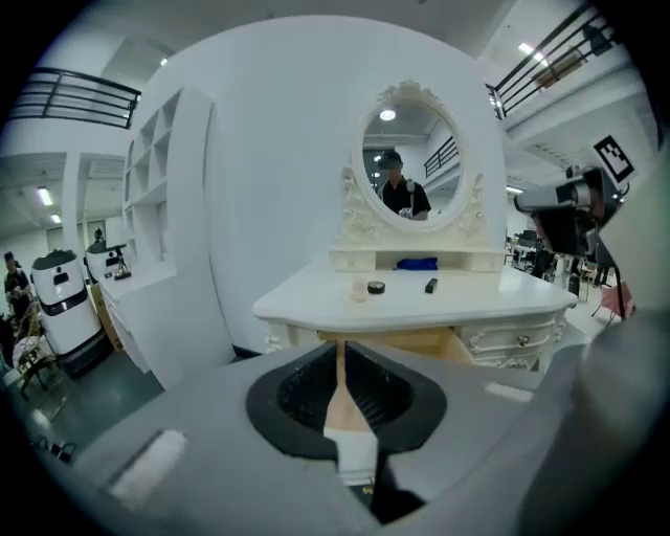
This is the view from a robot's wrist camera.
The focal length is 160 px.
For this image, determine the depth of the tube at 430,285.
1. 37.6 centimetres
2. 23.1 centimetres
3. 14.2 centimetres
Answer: 1
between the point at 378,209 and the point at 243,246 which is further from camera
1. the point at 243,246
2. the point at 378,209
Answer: 1
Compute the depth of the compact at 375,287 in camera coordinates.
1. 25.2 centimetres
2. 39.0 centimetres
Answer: 2
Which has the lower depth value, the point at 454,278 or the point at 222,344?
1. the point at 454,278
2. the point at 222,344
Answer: 1
